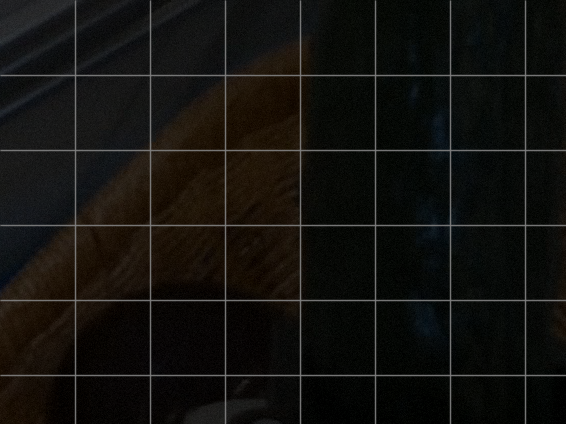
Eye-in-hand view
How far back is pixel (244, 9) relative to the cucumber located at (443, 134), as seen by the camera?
approximately 46.0 cm
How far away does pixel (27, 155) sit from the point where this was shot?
approximately 57.1 cm
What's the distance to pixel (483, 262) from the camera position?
approximately 13.8 cm
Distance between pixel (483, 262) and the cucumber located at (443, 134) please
approximately 1.5 cm
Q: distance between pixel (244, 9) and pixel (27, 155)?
approximately 12.7 cm
